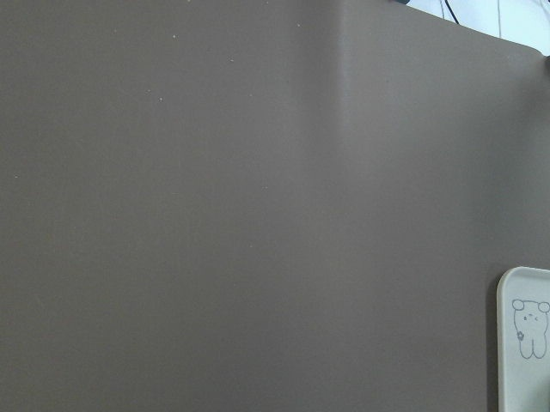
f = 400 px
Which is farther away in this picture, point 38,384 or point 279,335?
Point 279,335.
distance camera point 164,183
332 mm.
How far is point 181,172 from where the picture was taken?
338 mm.
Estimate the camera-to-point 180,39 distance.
358 mm.
